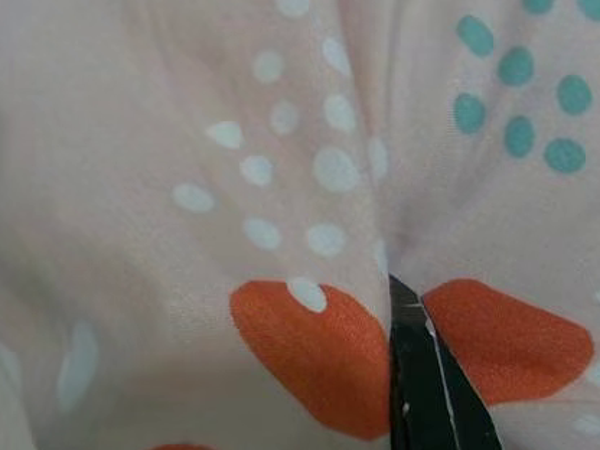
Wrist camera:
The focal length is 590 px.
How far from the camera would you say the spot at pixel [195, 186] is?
Roughly 8.2 cm.

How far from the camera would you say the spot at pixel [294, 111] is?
Roughly 9.0 cm.

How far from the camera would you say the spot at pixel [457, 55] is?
Roughly 10.0 cm.

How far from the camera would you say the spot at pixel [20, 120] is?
Roughly 9.0 cm.

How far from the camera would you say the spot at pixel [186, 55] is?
Roughly 9.4 cm.

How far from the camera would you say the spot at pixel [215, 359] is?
Roughly 7.2 cm.

